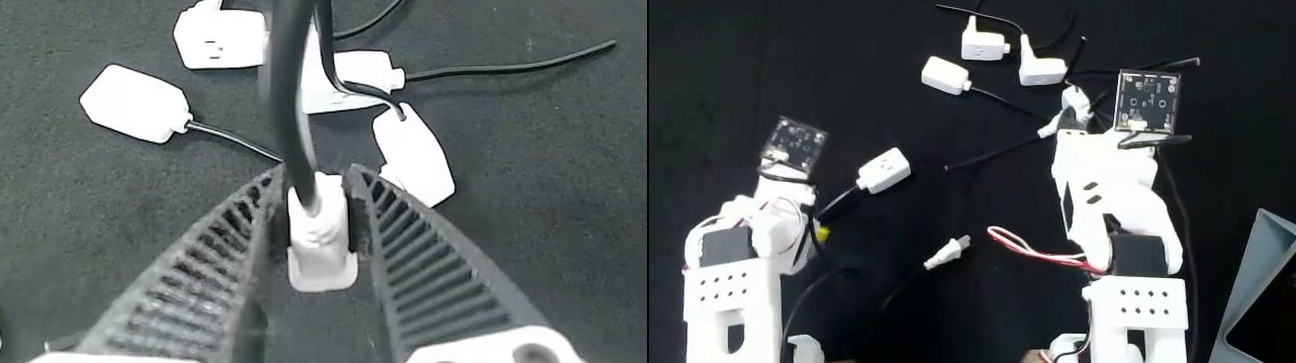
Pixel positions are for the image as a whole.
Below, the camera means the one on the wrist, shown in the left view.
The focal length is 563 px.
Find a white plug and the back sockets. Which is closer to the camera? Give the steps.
White plug: at (322, 254), depth ~ 12.3 cm
Back sockets: at (219, 36), depth ~ 30.2 cm
Compare the depths: 12.3 < 30.2
Closer to the camera: white plug
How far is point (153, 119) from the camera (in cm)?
28.0
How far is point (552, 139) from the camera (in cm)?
28.3
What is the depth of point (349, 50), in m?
0.318
